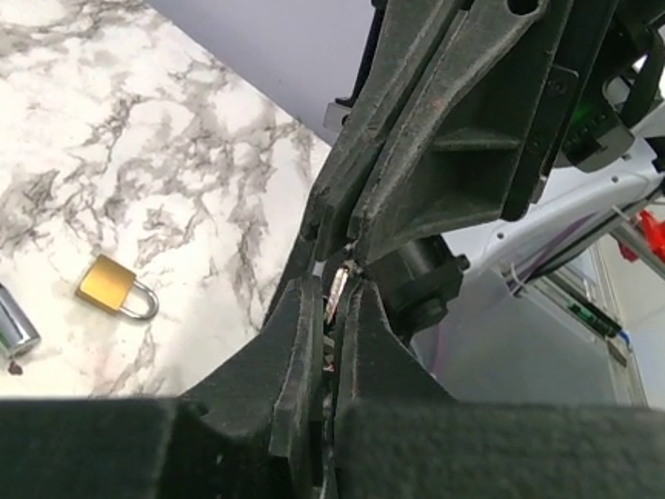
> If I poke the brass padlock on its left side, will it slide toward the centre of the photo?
yes
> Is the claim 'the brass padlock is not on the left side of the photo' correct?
no
